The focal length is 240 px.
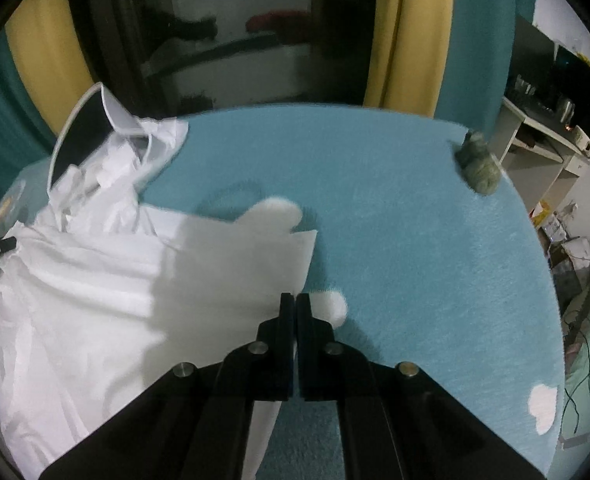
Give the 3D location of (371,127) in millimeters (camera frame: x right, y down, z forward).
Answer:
(74, -109, 204)

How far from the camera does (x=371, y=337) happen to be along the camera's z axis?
105 millimetres

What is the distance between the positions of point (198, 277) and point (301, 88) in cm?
97.0

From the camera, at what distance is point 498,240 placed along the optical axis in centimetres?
12.4

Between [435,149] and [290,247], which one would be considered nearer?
[290,247]

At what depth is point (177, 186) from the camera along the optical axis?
0.604 feet

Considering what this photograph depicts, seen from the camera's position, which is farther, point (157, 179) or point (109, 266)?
point (157, 179)

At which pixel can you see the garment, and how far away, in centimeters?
(139, 277), 13.5 centimeters

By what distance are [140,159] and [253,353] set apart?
224 millimetres

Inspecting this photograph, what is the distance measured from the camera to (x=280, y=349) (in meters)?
0.081

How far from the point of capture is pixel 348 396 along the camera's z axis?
0.055 meters

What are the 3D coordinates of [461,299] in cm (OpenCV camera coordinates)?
(9.3, 3.3, 10.7)

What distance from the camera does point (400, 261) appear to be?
0.414 feet

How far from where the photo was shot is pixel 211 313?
0.122 metres

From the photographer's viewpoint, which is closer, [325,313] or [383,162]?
[325,313]

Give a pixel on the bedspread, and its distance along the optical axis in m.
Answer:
(412, 235), 0.135 m

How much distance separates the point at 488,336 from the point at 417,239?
2.95 inches

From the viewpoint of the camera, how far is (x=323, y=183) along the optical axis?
0.167m

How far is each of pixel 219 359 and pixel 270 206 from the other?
0.334 feet
